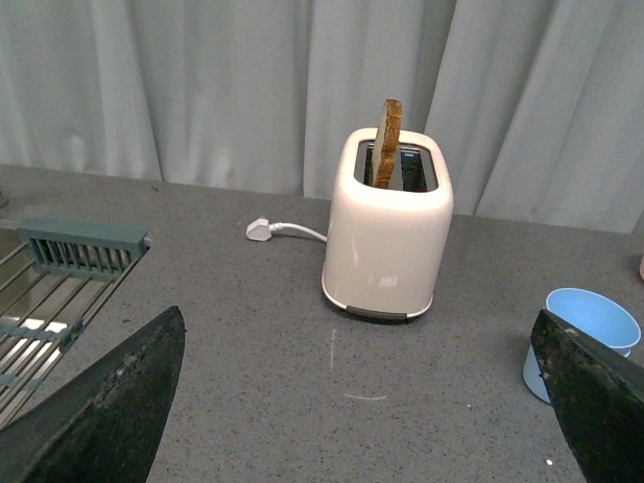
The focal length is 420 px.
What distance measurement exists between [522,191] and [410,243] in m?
0.359

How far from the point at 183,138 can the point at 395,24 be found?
0.401 m

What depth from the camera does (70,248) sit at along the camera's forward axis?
0.635 m

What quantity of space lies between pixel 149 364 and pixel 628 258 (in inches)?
30.36

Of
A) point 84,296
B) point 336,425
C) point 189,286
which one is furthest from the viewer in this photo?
point 84,296

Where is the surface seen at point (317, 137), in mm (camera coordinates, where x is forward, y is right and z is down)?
(689, -7, -172)

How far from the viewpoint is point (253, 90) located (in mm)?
670

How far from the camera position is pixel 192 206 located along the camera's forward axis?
716 mm

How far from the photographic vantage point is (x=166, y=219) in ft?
2.217

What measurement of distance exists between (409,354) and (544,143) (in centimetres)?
40.5

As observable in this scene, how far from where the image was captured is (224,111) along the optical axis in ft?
2.289

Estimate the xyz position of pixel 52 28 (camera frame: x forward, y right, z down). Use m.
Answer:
(0.651, -0.426, -0.337)

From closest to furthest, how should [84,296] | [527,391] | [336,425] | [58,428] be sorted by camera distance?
1. [58,428]
2. [336,425]
3. [527,391]
4. [84,296]

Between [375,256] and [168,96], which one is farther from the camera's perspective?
[168,96]

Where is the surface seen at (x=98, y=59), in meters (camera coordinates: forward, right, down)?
(0.665, -0.361, -0.293)

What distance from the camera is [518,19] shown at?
22.27 inches

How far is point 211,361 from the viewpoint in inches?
17.17

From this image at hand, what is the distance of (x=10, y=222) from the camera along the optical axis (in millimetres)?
648

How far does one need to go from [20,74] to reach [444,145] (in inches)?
28.33

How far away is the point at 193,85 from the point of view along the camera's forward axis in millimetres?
680

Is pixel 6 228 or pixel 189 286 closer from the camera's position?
pixel 189 286

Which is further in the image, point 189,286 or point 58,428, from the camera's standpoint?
point 189,286

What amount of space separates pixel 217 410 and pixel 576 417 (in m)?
0.360
